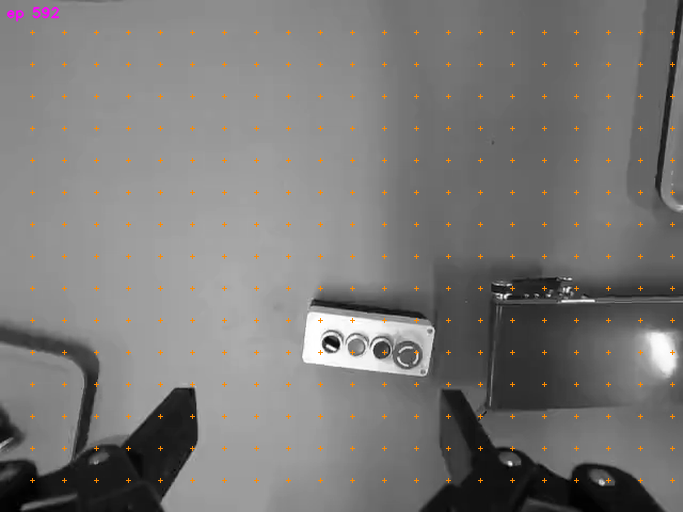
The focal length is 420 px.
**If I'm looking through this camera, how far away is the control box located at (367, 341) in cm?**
around 54 cm

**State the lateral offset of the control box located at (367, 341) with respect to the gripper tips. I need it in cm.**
right: 3 cm

